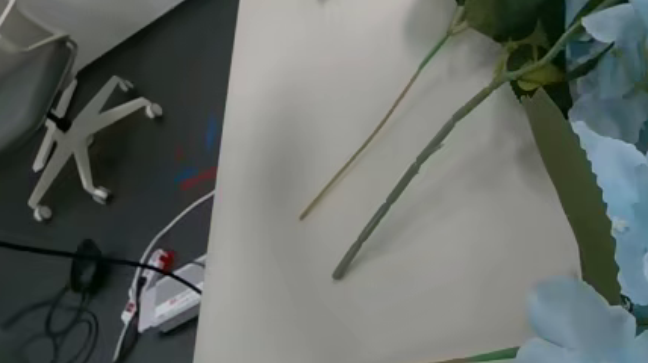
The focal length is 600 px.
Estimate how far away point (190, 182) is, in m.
1.970
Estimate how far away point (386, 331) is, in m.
0.353
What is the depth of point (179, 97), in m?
2.341
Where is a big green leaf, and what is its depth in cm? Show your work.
Location: (570, 170)
Opposite edges: (541, 90), (615, 302)
Size in pixels = √((615 − 541)² + (302 − 90)²) = 225 px
Physical size ≈ 6.7 cm
Distance from the camera = focal length × physical size ÷ size in pixels = 600 × 6.7 ÷ 225 = 17.9 cm
